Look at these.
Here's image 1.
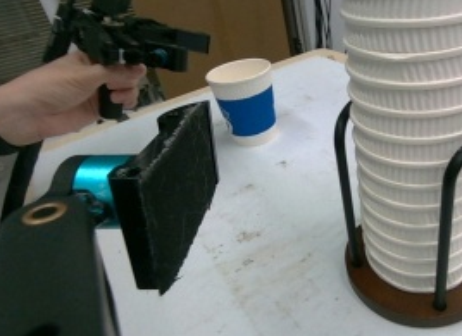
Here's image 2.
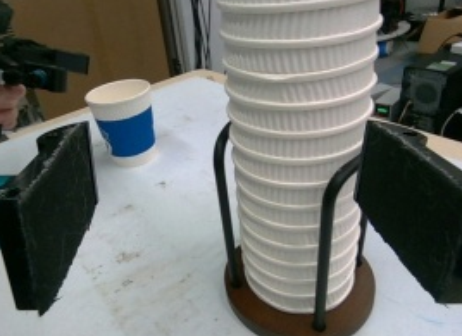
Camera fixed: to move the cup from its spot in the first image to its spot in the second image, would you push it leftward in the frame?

Yes.

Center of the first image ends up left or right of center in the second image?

Left.

